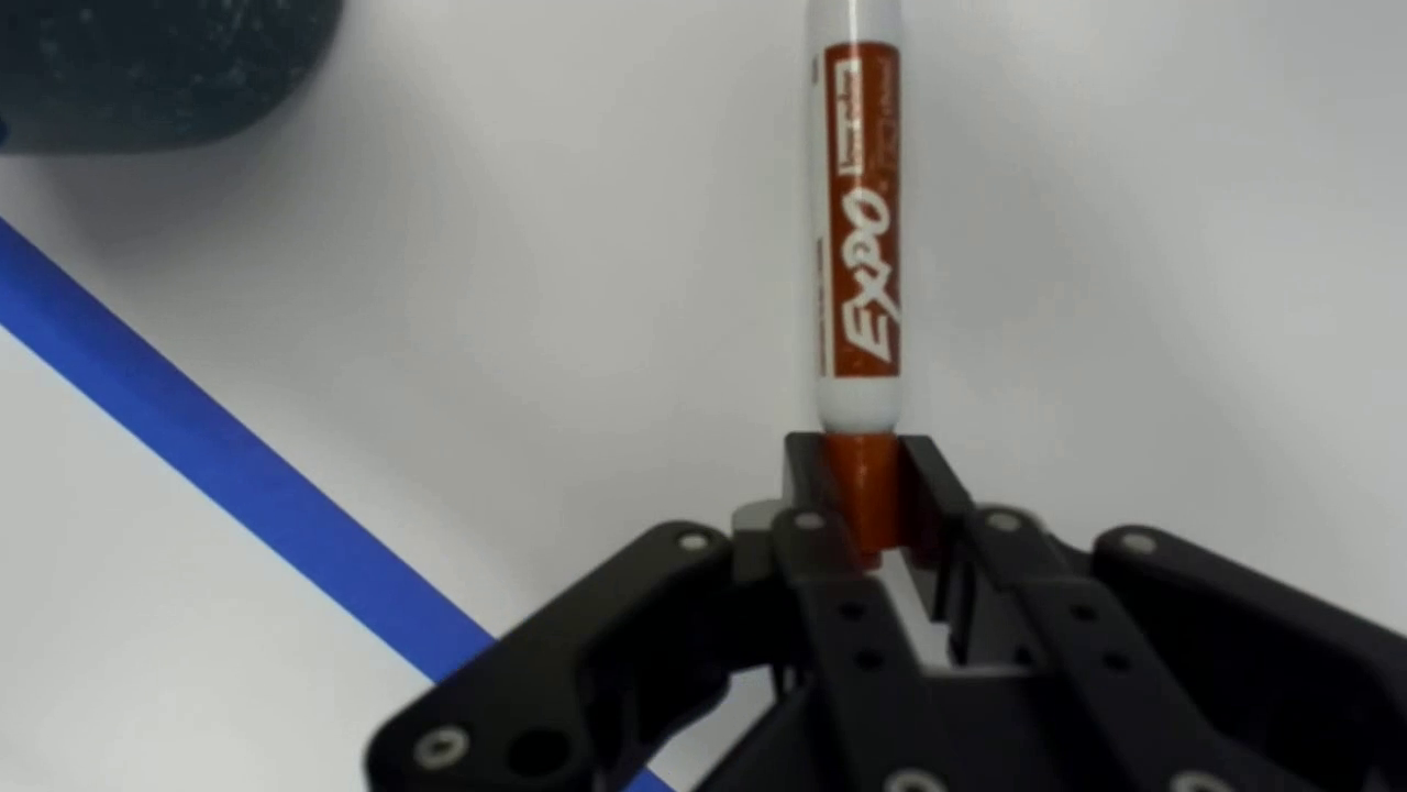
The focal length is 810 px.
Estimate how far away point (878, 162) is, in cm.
15.3
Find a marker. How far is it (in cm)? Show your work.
Pixel: (866, 337)
Edge pixels: (819, 282), (898, 282)
Span in the image = 898 − 819 = 79 px
Real span ≈ 1.5 cm
Depth = focal length × real span / span in the image = 810 × 1.5 / 79 = 15.4 cm
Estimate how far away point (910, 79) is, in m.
0.17
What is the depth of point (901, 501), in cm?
15.5
